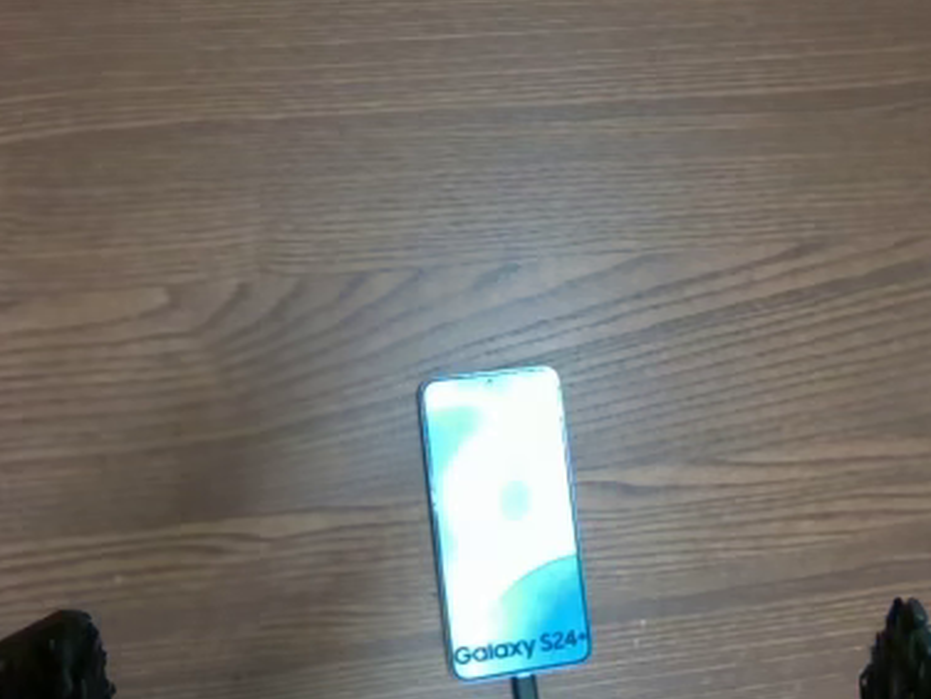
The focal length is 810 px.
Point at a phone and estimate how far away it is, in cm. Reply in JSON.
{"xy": [501, 484], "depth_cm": 42.8}
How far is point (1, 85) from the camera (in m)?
0.418
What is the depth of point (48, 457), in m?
0.401
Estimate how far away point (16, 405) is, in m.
0.402
